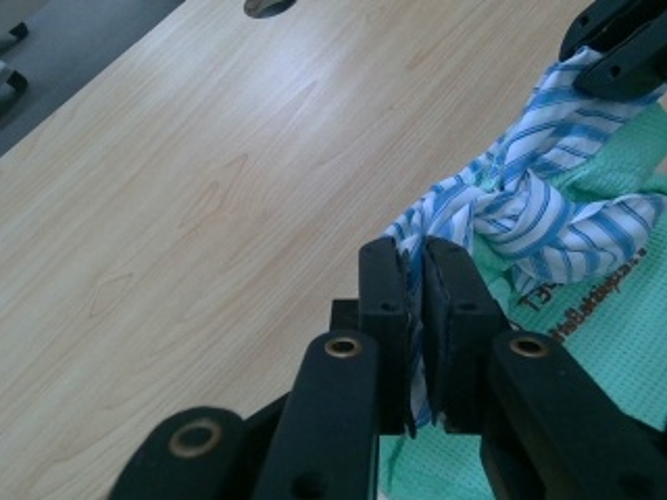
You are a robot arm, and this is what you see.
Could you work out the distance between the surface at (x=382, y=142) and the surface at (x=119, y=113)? 20.9 cm
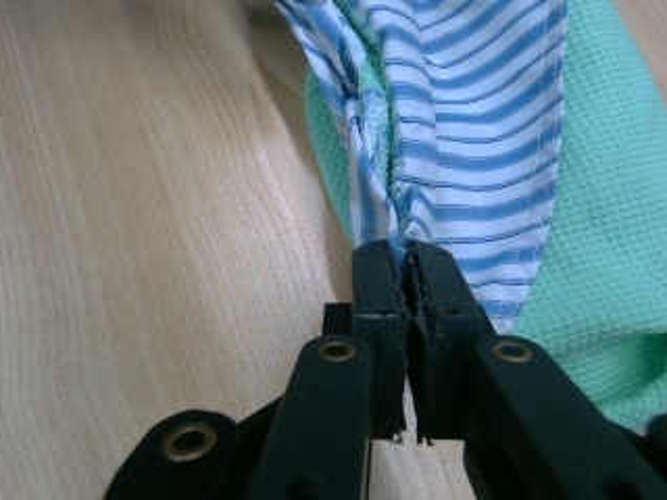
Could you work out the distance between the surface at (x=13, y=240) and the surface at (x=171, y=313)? 4.7 cm
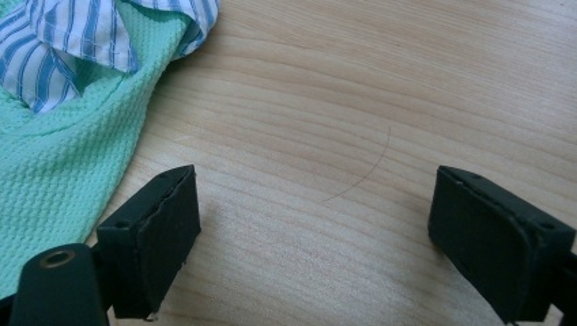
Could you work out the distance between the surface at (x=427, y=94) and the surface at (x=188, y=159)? 10.5 cm
